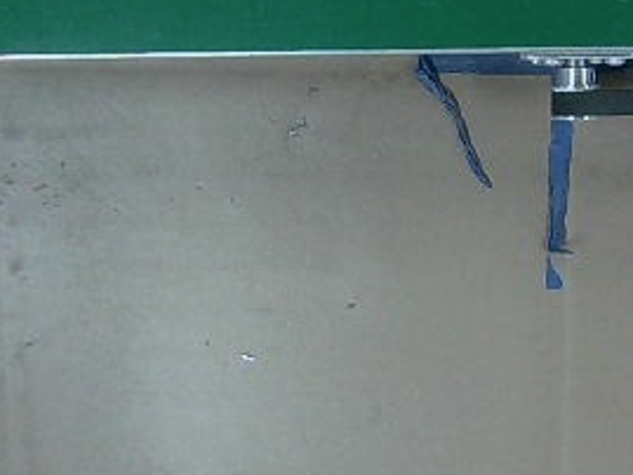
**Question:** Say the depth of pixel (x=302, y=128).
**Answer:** 494 millimetres

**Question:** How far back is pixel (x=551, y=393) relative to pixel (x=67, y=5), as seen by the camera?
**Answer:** 66 millimetres

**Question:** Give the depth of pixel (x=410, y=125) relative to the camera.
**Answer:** 487 millimetres

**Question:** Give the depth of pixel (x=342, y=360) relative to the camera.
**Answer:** 506 millimetres

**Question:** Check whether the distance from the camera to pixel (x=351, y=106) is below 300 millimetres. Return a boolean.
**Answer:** false

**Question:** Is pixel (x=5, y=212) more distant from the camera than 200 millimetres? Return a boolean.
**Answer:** true

